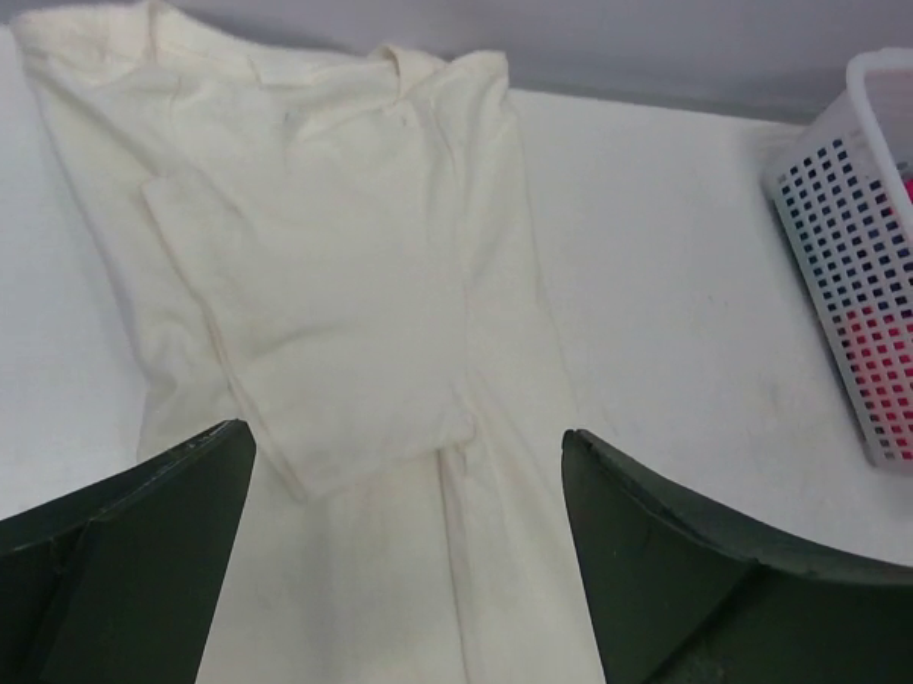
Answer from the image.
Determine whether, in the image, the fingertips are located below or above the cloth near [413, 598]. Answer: The fingertips appear above the cloth near [413, 598] in the image.
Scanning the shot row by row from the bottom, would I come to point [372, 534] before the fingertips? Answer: Yes.
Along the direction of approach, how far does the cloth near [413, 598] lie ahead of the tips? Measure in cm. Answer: That'd be 2 cm.
